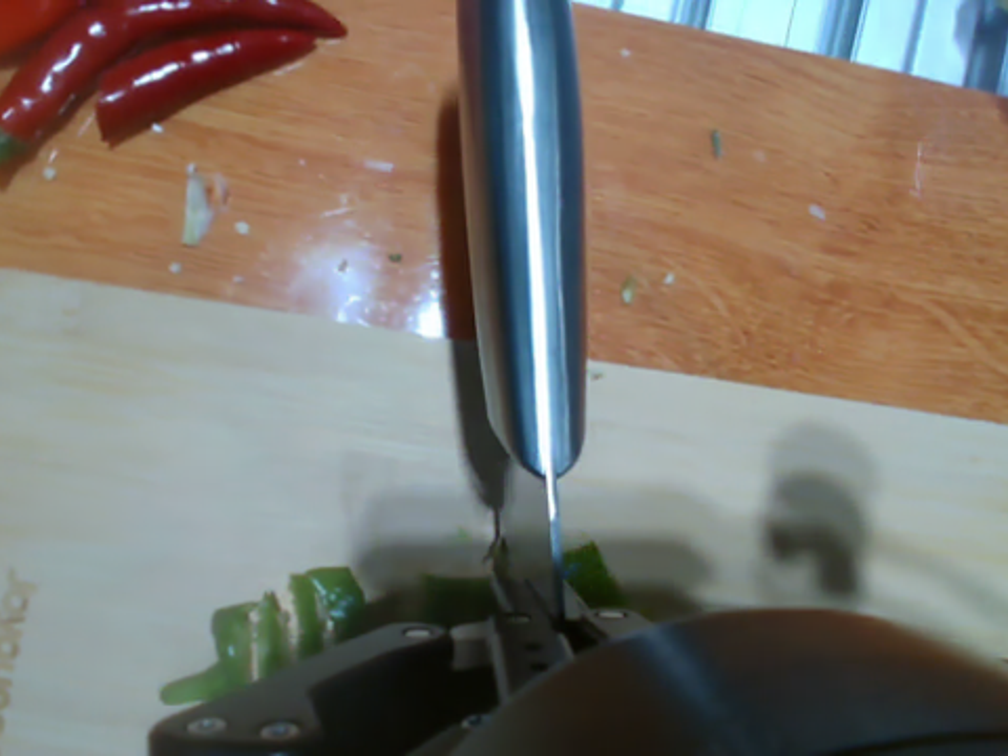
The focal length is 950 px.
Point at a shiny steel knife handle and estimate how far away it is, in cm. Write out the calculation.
Pixel: (515, 32)
Endpoints: (469, 240), (583, 236)
Size in the image = √((583 − 469)² + (240 − 236)²) = 114 px
Physical size ≈ 2.1 cm
Depth = focal length × physical size / size in the image = 950 × 2.1 / 114 = 17.5 cm
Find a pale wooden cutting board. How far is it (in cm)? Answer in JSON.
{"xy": [208, 448], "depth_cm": 27.0}
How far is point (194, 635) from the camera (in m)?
0.265
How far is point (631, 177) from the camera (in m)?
0.289
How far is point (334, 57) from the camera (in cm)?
29.7
